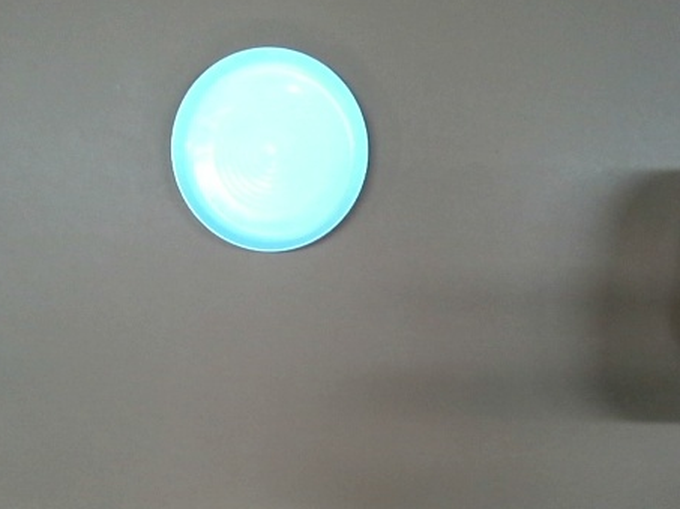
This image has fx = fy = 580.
I'd like to know the width of the light blue plate located at (270, 141).
Roughly 7.2in.

camera to the light blue plate located at (270, 141) distance pls
Roughly 21.9in.

